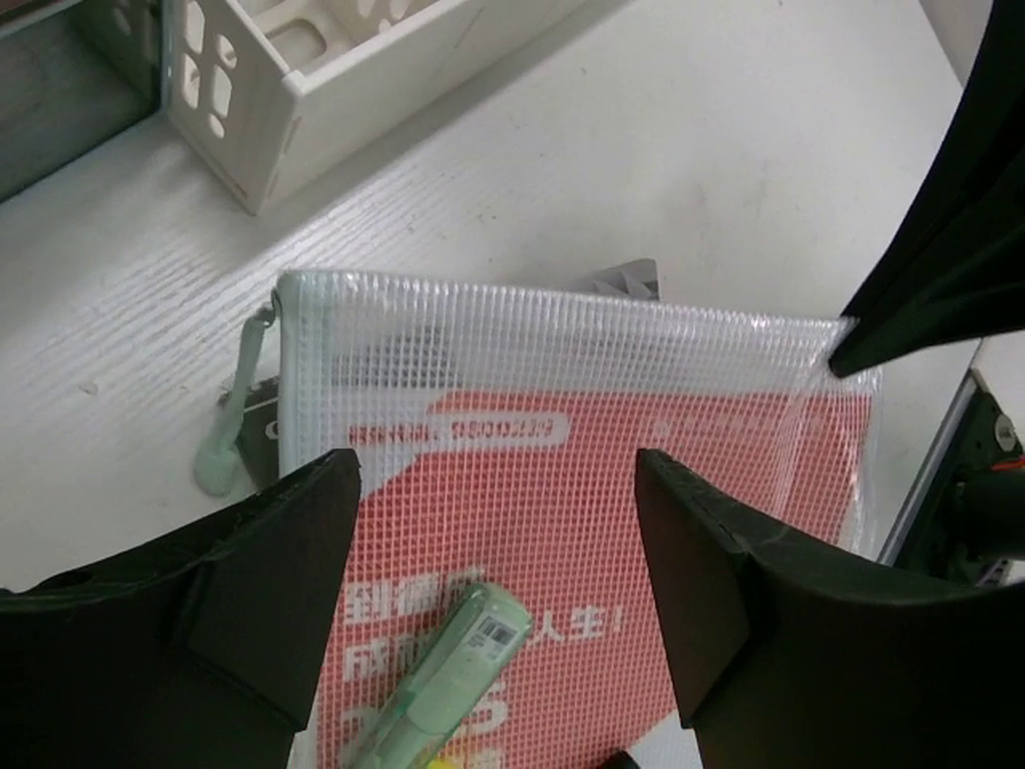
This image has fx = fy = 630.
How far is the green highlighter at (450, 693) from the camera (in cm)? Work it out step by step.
Real span: about 2.3 cm
Endpoints: (415, 668), (471, 709)
Span in pixels = sqrt((471 - 415)^2 + (709 - 668)^2) = 69 px
Depth = focal length * real span / span in pixels = 630 * 2.3 / 69 = 21.0 cm
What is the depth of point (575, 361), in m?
0.194
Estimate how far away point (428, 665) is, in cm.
19.9
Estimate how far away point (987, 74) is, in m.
0.168
